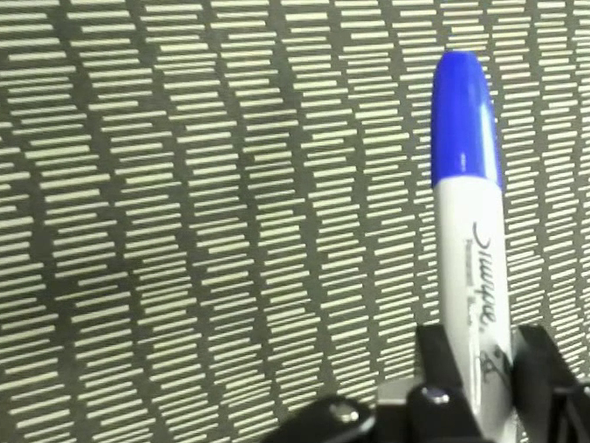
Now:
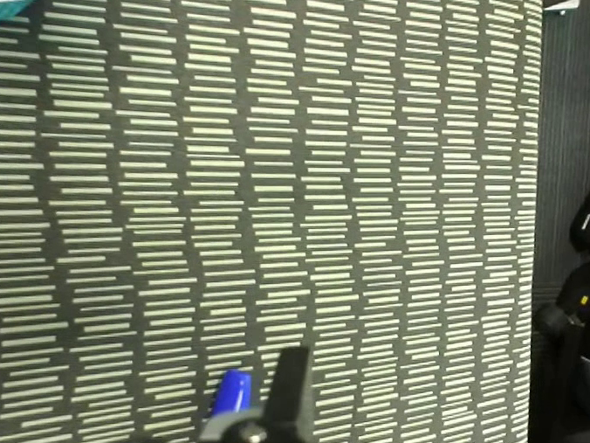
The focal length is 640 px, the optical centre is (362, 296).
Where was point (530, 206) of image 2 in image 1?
[588, 24]
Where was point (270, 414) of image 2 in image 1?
on the gripper
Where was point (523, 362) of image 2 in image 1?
[589, 201]
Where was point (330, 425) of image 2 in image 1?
[391, 275]
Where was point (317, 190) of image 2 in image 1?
[354, 15]
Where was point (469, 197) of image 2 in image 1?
[521, 16]
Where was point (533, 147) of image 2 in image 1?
out of view
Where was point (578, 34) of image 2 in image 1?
out of view
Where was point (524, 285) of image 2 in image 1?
[587, 116]
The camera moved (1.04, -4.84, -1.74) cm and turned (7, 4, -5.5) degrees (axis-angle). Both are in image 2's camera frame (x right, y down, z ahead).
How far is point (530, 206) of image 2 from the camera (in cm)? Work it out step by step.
Same point in image 1: (588, 24)
Lens distortion: small
With the camera's turn undone = (588, 24) rotated by (-7, -4, 5.5) degrees = (551, 136)
Disparity in y = 136 - 206 = -70 px
Pixels from centre = 136 - 296 = -160 px
Depth = (focal length × move down - pixels from centre × move ahead) / disparity = (640 × (-4.84) - (-160) × (-1.74)) / (-70) = (-3097.6 - 278.4) / (-70) = -3376 / (-70) = 48.2 cm
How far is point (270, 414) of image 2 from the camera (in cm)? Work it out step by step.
Same point in image 1: it moves with the camera, so can't triangulate
Depth by eye ≈ 12.4 cm
